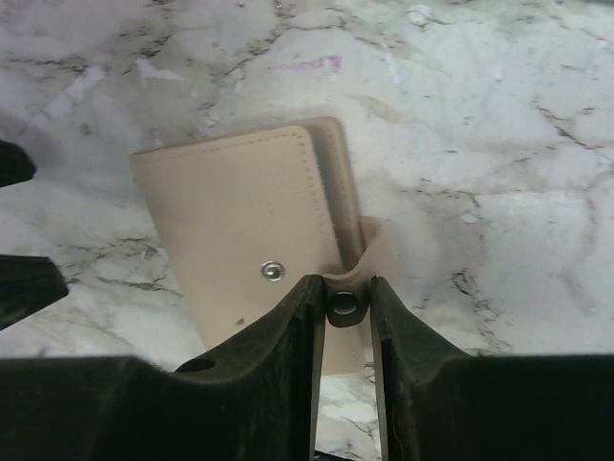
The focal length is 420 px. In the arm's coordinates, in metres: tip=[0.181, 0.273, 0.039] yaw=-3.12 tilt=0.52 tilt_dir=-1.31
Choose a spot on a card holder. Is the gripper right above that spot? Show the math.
Card holder: pixel (249, 192)
Where the gripper would land: (346, 285)
Gap right in the picture ~ -0.035 m
Gap up in the picture ~ 0.032 m
Picture right, in the arm's axes = (cos(yaw), sin(yaw)) = (cos(-3.12), sin(-3.12)) = (-1.000, -0.022)
Picture up, in the arm's axes = (-sin(yaw), cos(yaw)) = (0.022, -1.000)
Move = gap right * picture right + gap up * picture up = -0.035 * (-1.000, -0.022) + 0.032 * (0.022, -1.000) = (0.036, -0.031) m
Target = tip + move = (0.181, 0.273) + (0.036, -0.031) = (0.217, 0.242) m
Distance to move = sqrt(0.036**2 + (-0.031)**2) = 0.048 m
Lined up (within 0.02 m)? 0.048 >= 0.02, so no
